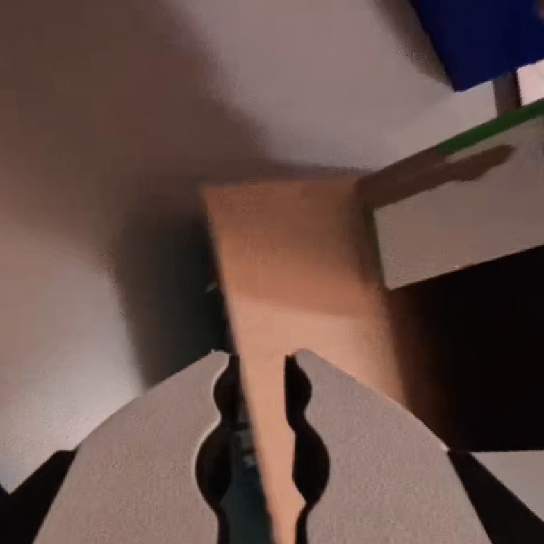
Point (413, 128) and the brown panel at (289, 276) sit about 8 inches from each other.
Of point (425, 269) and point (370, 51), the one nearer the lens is point (425, 269).
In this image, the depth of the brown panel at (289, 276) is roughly 9 inches.
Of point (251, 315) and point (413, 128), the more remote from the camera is point (413, 128).
